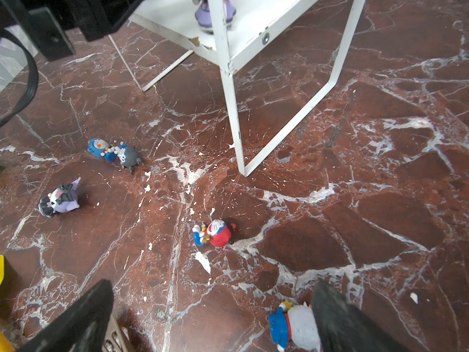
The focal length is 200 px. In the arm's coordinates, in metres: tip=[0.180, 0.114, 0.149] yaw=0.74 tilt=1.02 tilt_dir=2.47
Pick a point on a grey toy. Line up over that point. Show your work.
Grey toy: pixel (130, 156)
Where the gripper would land: (240, 295)
Offset right in the image ≈ -0.152 m
Offset up in the image ≈ 0.177 m
Image right, in the arm's axes = (cos(yaw), sin(yaw)) = (cos(0.74), sin(0.74)) = (0.738, 0.674)
Image up, in the arm's axes = (-sin(yaw), cos(yaw)) = (-0.674, 0.738)
Move = offset right * image right + offset up * image up = -0.152 * (0.738, 0.674) + 0.177 * (-0.674, 0.738) = (-0.231, 0.028) m
Goal = tip + move = (0.180, 0.114) + (-0.231, 0.028) = (-0.051, 0.142) m
Distance to move = sqrt((-0.231)^2 + 0.028^2) = 0.233 m
Lined up before moving (within 0.02 m)? 0.233 >= 0.02, so no
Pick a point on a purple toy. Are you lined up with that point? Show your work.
Purple toy: pixel (62, 200)
Where the gripper would land: (240, 295)
Offset right in the image ≈ -0.244 m
Offset up in the image ≈ 0.114 m
Image right, in the arm's axes = (cos(yaw), sin(yaw)) = (cos(0.74), sin(0.74)) = (0.738, 0.674)
Image up, in the arm's axes = (-sin(yaw), cos(yaw)) = (-0.674, 0.738)
Move = offset right * image right + offset up * image up = -0.244 * (0.738, 0.674) + 0.114 * (-0.674, 0.738) = (-0.257, -0.080) m
Goal = tip + move = (0.180, 0.114) + (-0.257, -0.080) = (-0.077, 0.034) m
Distance to move = sqrt((-0.257)^2 + (-0.080)^2) = 0.269 m
Lined up (within 0.02 m)? 0.269 >= 0.02, so no
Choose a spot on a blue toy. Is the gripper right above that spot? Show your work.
Blue toy: pixel (99, 146)
Where the gripper would land: (240, 295)
Offset right in the image ≈ -0.215 m
Offset up in the image ≈ 0.205 m
Image right, in the arm's axes = (cos(yaw), sin(yaw)) = (cos(0.74), sin(0.74)) = (0.738, 0.674)
Image up, in the arm's axes = (-sin(yaw), cos(yaw)) = (-0.674, 0.738)
Move = offset right * image right + offset up * image up = -0.215 * (0.738, 0.674) + 0.205 * (-0.674, 0.738) = (-0.297, 0.006) m
Goal = tip + move = (0.180, 0.114) + (-0.297, 0.006) = (-0.117, 0.120) m
Distance to move = sqrt((-0.297)^2 + 0.006^2) = 0.297 m
Lined up (within 0.02 m)? 0.297 >= 0.02, so no
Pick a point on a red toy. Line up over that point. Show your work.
Red toy: pixel (216, 233)
Where the gripper would land: (240, 295)
Offset right in the image ≈ -0.020 m
Offset up in the image ≈ 0.057 m
Image right, in the arm's axes = (cos(yaw), sin(yaw)) = (cos(0.74), sin(0.74)) = (0.738, 0.674)
Image up, in the arm's axes = (-sin(yaw), cos(yaw)) = (-0.674, 0.738)
Move = offset right * image right + offset up * image up = -0.020 * (0.738, 0.674) + 0.057 * (-0.674, 0.738) = (-0.053, 0.029) m
Goal = tip + move = (0.180, 0.114) + (-0.053, 0.029) = (0.127, 0.143) m
Distance to move = sqrt((-0.053)^2 + 0.029^2) = 0.060 m
Lined up before moving (within 0.02 m)? 0.060 >= 0.02, so no
